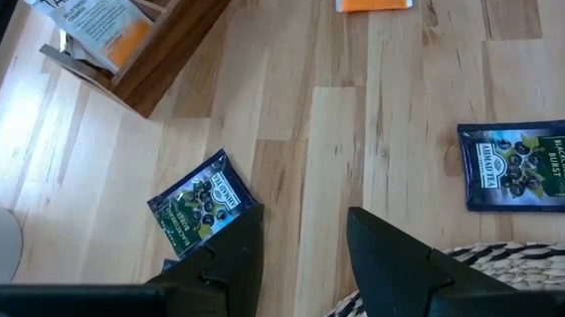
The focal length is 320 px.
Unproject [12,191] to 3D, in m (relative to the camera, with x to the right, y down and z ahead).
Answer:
(-0.256, 0.031, 0.301)

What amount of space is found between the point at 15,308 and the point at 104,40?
29.3 centimetres

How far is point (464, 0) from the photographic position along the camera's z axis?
27.7 centimetres

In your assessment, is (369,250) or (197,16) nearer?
(369,250)

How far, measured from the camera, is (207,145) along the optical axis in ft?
0.91

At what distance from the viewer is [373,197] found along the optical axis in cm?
23.8

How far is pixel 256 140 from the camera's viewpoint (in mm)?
271

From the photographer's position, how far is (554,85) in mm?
239

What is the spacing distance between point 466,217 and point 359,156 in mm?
85

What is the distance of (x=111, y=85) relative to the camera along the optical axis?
26.6 centimetres

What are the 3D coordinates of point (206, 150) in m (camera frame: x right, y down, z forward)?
(-0.065, -0.007, 0.277)

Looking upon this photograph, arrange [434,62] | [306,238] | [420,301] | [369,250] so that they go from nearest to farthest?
[420,301] < [369,250] < [306,238] < [434,62]

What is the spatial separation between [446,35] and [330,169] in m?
0.15

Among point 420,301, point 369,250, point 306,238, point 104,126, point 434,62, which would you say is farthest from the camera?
point 104,126

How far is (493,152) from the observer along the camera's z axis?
228 mm

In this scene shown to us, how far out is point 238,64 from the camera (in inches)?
11.79

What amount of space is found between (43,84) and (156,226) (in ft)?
0.70

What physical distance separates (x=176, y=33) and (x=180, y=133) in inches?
3.81

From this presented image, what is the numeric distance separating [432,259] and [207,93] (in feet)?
0.86

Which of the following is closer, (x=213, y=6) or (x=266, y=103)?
(x=266, y=103)

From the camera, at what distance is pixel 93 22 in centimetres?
26.6

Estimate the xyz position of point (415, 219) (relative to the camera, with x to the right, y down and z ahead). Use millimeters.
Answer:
(94, 43, 227)
